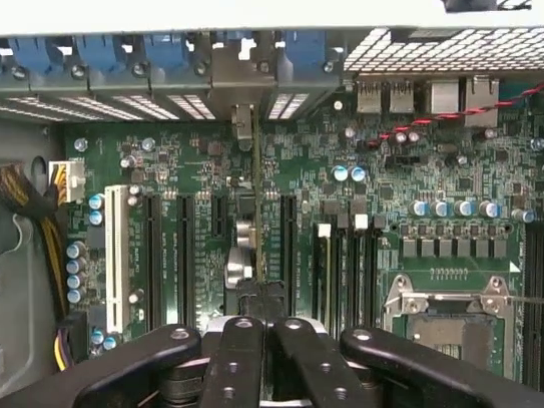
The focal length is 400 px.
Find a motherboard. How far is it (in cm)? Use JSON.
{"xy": [397, 233], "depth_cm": 23.3}
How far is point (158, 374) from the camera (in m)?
0.093
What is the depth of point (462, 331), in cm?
23.1
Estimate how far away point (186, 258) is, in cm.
23.6
